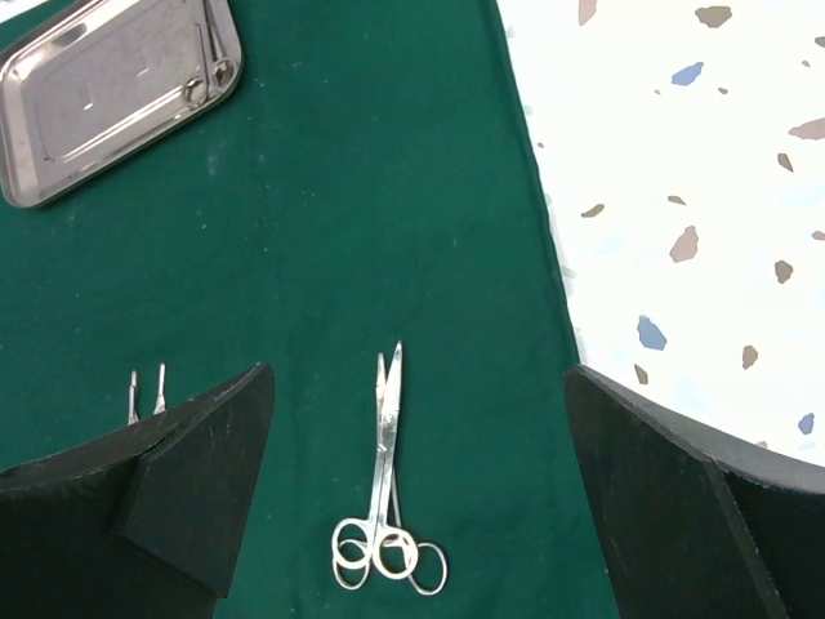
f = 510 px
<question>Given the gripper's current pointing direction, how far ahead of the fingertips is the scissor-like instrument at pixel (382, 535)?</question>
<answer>0.4 inches</answer>
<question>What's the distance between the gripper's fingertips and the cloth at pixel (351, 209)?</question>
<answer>8.5 inches</answer>
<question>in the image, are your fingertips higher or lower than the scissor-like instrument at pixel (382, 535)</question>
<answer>higher</answer>
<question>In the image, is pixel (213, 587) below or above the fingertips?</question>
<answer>below</answer>
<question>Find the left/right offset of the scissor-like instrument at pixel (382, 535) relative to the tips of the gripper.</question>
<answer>left: 0.9 inches</answer>
